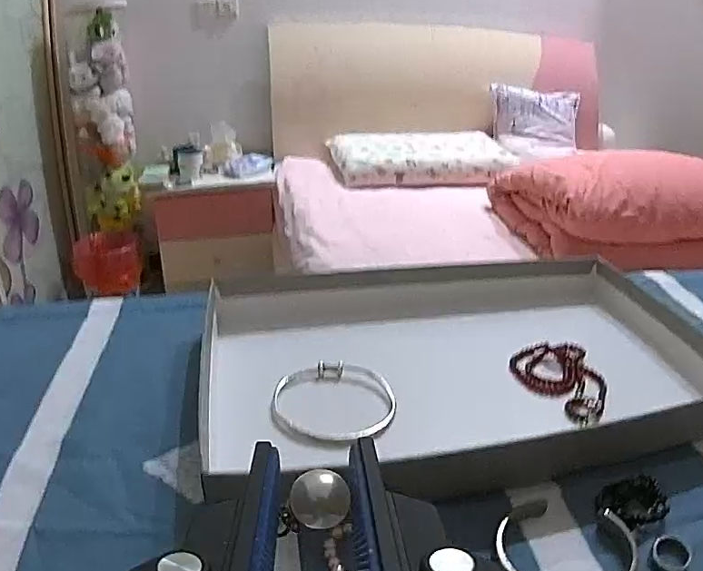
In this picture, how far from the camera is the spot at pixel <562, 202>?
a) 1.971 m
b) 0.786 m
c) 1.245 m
c
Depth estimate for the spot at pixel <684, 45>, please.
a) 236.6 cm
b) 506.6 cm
a
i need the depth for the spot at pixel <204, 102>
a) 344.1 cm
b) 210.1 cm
b
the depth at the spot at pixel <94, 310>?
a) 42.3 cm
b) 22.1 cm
a
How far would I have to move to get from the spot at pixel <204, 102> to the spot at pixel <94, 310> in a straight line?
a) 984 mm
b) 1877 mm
b
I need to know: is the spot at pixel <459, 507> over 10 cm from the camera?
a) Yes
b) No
a
